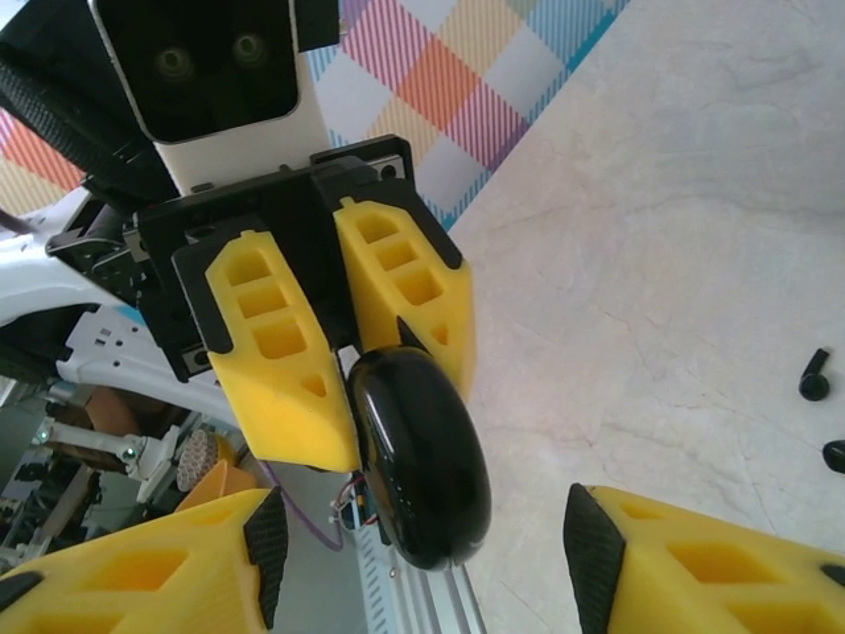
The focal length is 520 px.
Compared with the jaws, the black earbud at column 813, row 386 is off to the right.
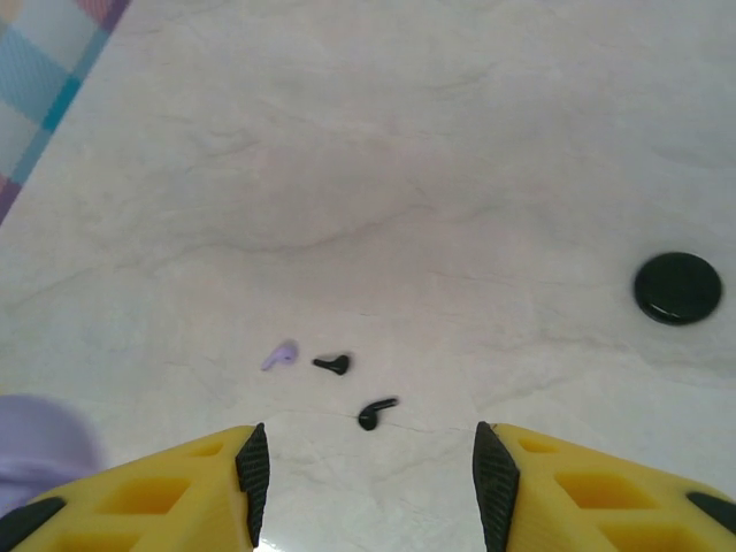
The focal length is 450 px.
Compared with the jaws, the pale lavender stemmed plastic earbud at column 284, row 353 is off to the left.
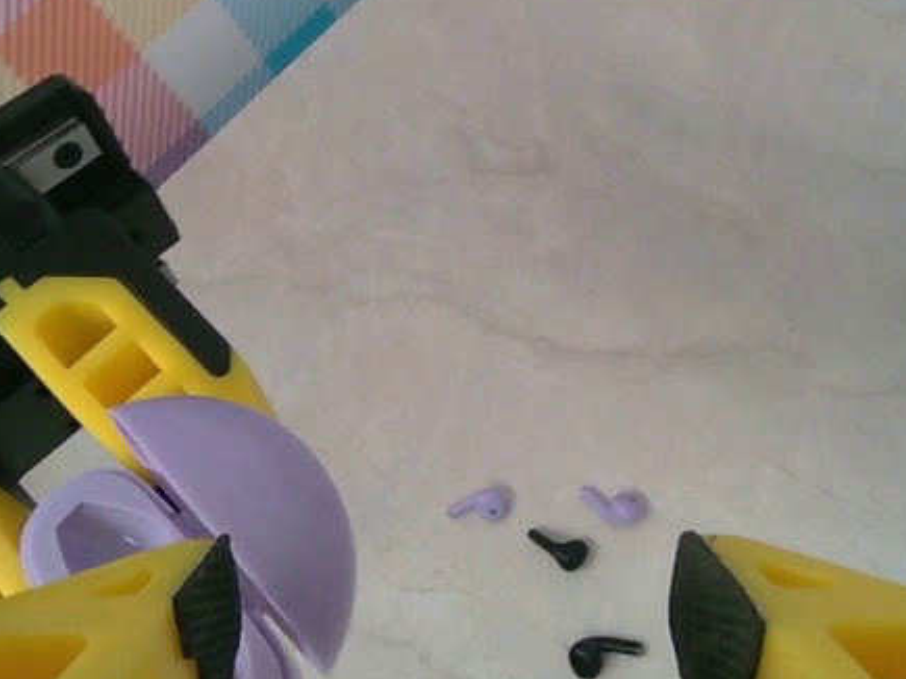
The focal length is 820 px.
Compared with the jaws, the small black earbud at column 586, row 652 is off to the right.
